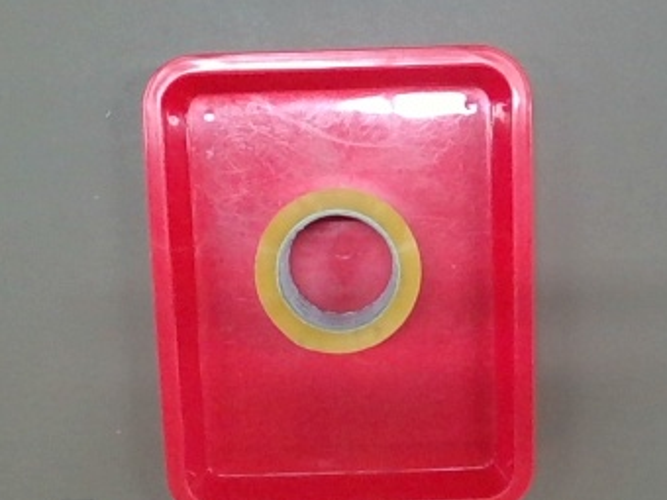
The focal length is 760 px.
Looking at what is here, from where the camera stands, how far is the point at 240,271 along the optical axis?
22.10 inches

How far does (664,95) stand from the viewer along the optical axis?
0.532 meters

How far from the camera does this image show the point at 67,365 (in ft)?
1.897

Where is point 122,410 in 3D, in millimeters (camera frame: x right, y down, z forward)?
(-158, 121, 580)

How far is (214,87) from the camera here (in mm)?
539

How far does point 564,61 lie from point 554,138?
0.055m

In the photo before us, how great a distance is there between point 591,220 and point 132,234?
336 mm

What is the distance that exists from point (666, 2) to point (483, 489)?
0.374 meters

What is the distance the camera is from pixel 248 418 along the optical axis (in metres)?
0.573

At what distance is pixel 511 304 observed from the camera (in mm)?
533

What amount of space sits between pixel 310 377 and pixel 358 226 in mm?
118

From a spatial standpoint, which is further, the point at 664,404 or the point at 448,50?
the point at 664,404

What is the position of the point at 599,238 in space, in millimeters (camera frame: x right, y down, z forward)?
(195, -9, 546)

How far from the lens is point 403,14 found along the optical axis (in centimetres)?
53.6

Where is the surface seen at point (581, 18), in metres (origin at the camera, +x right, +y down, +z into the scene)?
(0.177, -0.165, 0.530)

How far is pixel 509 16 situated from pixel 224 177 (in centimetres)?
23.4

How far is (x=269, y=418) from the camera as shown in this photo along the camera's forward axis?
1.878ft

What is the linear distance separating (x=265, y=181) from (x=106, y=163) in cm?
11.6

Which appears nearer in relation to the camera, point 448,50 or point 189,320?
point 448,50

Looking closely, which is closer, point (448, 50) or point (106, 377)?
point (448, 50)

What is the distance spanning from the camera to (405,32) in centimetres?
53.8
